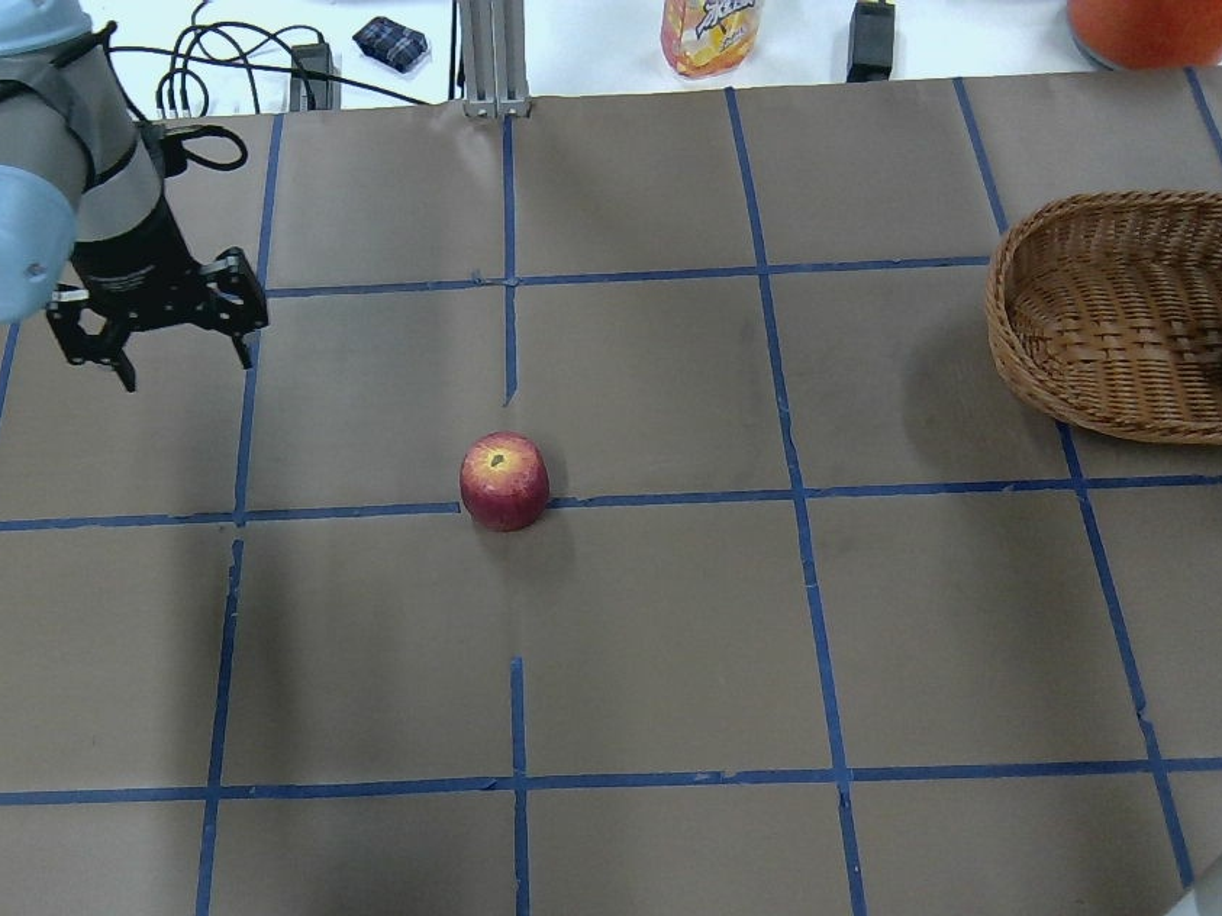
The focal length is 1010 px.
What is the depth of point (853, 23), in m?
1.185
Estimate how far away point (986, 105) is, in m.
1.040
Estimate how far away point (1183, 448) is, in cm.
86.3
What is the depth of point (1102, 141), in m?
1.014
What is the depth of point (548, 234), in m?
1.002
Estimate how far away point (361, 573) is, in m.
0.867
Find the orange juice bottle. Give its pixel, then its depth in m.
(697, 38), 1.155 m
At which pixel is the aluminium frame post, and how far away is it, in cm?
(492, 31), 96.9 cm
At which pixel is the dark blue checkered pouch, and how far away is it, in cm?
(395, 45), 120.9 cm
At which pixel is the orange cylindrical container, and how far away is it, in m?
(1138, 35), 1.102 m
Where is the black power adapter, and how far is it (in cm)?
(871, 39), 115.7 cm
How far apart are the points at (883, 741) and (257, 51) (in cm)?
104.6
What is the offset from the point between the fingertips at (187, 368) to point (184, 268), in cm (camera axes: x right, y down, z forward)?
3.0, -5.2, -10.7
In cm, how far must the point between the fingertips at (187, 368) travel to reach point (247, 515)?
15.6
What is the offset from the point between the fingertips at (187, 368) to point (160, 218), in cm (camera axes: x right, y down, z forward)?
2.5, -7.5, -14.4
